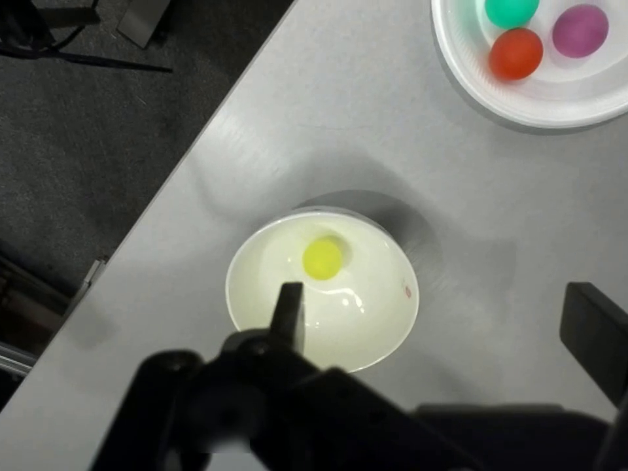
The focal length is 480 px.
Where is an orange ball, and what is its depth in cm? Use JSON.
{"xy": [517, 53], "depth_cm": 37.4}
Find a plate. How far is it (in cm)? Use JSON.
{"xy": [610, 98], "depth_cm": 39.8}
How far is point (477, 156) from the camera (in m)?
0.447
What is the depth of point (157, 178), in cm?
127.6
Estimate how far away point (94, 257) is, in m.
1.386
